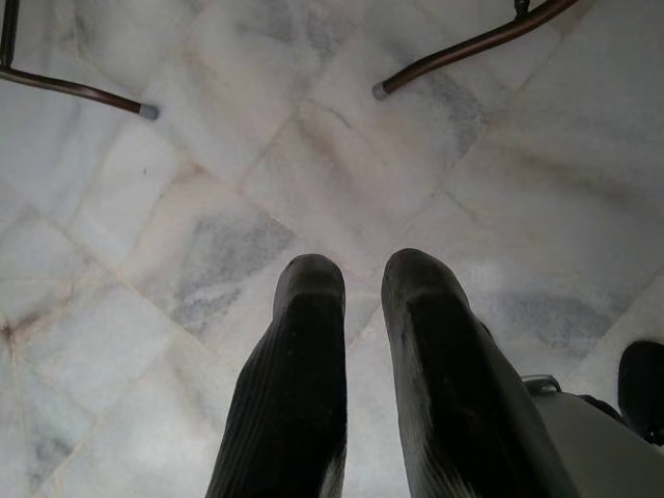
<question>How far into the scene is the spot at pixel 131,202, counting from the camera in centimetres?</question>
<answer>Looks like 72.5 cm.</answer>
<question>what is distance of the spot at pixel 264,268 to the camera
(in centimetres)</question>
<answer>The spot at pixel 264,268 sits about 66.6 cm away.</answer>
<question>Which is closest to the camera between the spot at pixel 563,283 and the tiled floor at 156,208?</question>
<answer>The spot at pixel 563,283, I think.</answer>
